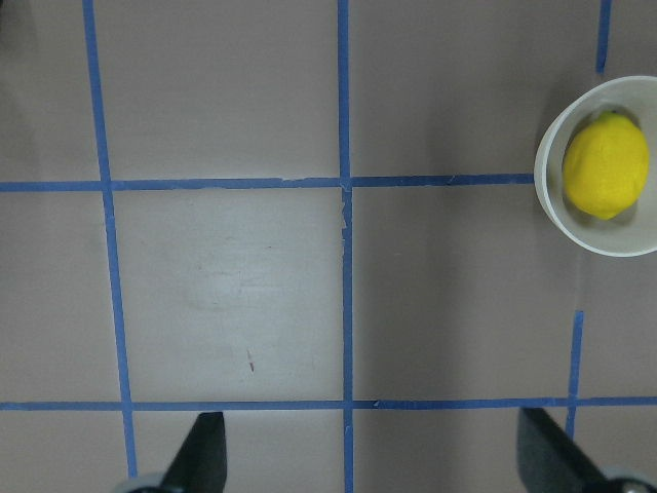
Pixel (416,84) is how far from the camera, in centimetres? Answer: Maybe 45.6 cm.
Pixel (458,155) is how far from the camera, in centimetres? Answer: Maybe 46.8 cm.
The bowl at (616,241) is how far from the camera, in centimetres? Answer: Maybe 43.6 cm.
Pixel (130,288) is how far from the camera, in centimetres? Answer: Maybe 49.7 cm.
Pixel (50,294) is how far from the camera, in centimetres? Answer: Maybe 50.0 cm.
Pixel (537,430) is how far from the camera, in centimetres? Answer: Maybe 13.0 cm.
